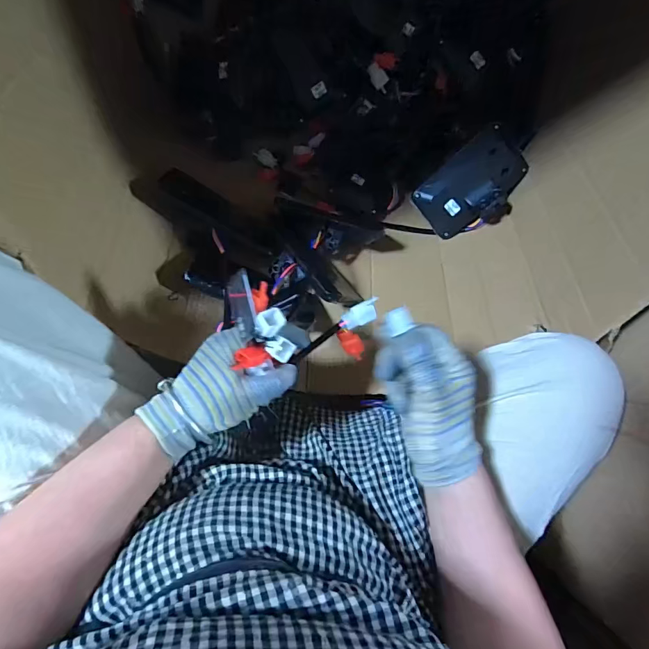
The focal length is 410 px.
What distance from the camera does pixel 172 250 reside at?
0.535 meters

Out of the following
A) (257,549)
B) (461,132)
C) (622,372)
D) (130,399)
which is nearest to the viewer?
(257,549)

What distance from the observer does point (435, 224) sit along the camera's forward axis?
25.15 inches

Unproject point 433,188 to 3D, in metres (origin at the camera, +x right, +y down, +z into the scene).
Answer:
(0.164, -0.204, 0.617)

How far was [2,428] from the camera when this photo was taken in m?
0.288

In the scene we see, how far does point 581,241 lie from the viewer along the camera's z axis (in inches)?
18.87

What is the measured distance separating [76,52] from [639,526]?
757 mm

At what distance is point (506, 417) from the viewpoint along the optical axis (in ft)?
1.244

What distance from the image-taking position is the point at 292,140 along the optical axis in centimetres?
69.6

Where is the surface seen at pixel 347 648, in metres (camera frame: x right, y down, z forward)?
(0.012, 0.165, 0.207)

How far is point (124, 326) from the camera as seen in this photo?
16.80 inches

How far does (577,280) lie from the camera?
1.499ft

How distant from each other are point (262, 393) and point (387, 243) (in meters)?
0.393

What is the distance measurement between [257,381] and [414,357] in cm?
13.3

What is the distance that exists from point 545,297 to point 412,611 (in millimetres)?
375

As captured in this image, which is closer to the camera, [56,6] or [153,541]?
[153,541]

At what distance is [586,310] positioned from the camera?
1.418ft

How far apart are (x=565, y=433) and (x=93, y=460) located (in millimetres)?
399

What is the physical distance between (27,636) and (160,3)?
0.722 meters

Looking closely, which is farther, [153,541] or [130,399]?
[130,399]

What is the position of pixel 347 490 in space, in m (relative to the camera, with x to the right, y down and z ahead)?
(0.022, 0.156, 0.384)

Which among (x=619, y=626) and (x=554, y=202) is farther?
(x=554, y=202)

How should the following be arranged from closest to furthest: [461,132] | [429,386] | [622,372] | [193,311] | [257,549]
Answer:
[257,549] → [429,386] → [622,372] → [193,311] → [461,132]
